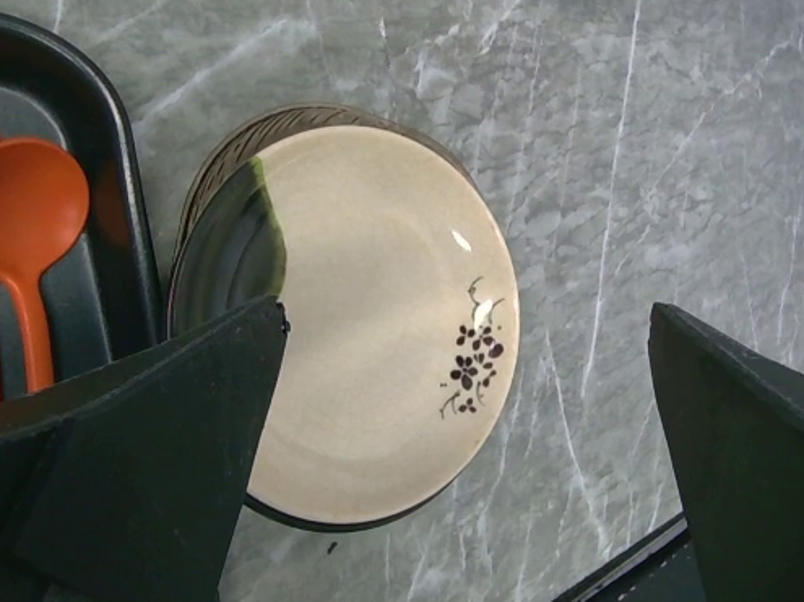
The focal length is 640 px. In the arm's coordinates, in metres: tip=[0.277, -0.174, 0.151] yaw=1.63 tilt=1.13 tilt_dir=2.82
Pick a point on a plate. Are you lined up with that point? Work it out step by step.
Plate: at (379, 247)
Spot straight below the gripper: (262, 311)
Offset right in the picture ≈ 0.041 m
Offset up in the picture ≈ 0.028 m
Picture right, in the arm's axes = (cos(yaw), sin(yaw)) = (cos(1.63), sin(1.63)) = (-0.059, 0.998)
Picture up, in the arm's axes = (-sin(yaw), cos(yaw)) = (-0.998, -0.059)
Move = offset right · picture right + offset up · picture up = 0.041 · (-0.059, 0.998) + 0.028 · (-0.998, -0.059) = (-0.030, 0.039) m
Goal = tip + move = (0.277, -0.174) + (-0.030, 0.039) = (0.247, -0.135) m
Length of the move = √((-0.030)² + 0.039²) = 0.049 m
Lined up (within 0.02 m)? 0.049 ≥ 0.02, so no
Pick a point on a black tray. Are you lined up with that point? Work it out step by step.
Black tray: at (39, 88)
Spot straight below the gripper: (262, 311)
Offset right in the picture ≈ -0.082 m
Offset up in the picture ≈ 0.071 m
Picture right, in the arm's axes = (cos(yaw), sin(yaw)) = (cos(1.63), sin(1.63)) = (-0.059, 0.998)
Picture up, in the arm's axes = (-sin(yaw), cos(yaw)) = (-0.998, -0.059)
Move = offset right · picture right + offset up · picture up = -0.082 · (-0.059, 0.998) + 0.071 · (-0.998, -0.059) = (-0.066, -0.086) m
Goal = tip + move = (0.277, -0.174) + (-0.066, -0.086) = (0.211, -0.260) m
Length of the move = √((-0.066)² + (-0.086)²) = 0.108 m
Lined up (within 0.02 m)? 0.108 ≥ 0.02, so no
